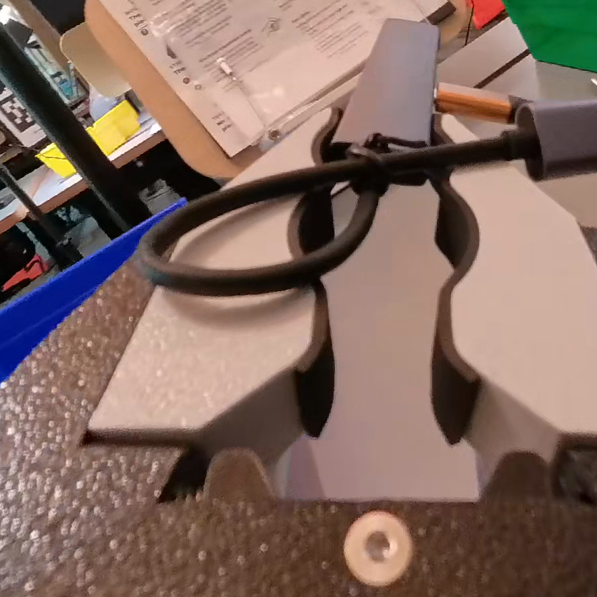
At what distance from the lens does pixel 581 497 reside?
6.4 cm

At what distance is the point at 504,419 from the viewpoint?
0.069m

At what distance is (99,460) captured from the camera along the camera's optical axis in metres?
0.071

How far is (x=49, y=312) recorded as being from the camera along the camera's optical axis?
51.5cm

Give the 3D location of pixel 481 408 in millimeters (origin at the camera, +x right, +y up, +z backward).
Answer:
(24, -13, -72)

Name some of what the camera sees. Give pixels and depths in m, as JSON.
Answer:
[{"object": "copper-coloured plug", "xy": [475, 103], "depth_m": 0.136}, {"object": "flat grey hub", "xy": [394, 67], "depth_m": 0.138}]

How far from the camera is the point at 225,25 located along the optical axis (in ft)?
1.637

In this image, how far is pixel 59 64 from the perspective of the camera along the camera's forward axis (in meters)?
4.087

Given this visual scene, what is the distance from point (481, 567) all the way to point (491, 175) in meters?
0.071

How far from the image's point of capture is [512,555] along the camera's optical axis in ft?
0.176

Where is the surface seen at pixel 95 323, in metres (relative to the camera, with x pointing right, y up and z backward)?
(-0.028, -0.002, -0.085)

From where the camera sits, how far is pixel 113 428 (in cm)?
7.3
